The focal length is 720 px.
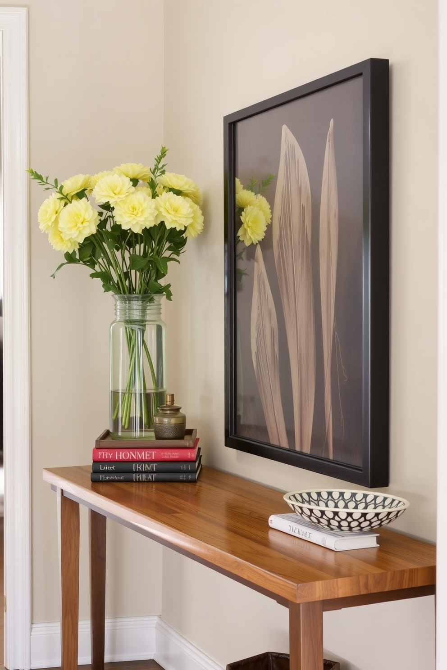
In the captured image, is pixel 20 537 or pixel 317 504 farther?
pixel 20 537

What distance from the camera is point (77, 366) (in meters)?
2.77

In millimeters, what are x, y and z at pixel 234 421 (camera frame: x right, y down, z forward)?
(32, 258, 2139)

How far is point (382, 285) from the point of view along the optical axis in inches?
59.6

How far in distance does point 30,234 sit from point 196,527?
5.17ft

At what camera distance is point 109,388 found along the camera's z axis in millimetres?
2469

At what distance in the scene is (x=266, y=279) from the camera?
1956 millimetres

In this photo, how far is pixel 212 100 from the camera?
7.72 ft

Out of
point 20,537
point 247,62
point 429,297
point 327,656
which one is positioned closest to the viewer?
point 429,297

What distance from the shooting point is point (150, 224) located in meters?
2.12

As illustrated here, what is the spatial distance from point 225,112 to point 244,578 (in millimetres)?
1488

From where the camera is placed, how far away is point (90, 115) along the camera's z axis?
2.77 m

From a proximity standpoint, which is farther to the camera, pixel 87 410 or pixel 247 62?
pixel 87 410

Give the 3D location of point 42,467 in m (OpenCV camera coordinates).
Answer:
(-0.69, 0.51, 2.74)

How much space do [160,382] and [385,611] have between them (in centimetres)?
100

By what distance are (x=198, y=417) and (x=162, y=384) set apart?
0.95 ft

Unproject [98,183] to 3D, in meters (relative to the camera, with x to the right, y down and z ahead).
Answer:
(-0.37, -0.45, 2.12)

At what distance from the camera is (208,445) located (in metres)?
2.40

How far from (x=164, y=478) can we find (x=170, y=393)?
694 millimetres

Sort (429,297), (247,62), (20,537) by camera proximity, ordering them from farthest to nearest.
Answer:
(20,537) > (247,62) > (429,297)

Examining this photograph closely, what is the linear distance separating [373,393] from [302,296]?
0.37m

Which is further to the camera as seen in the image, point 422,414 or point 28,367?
point 28,367

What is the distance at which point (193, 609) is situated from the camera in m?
2.49
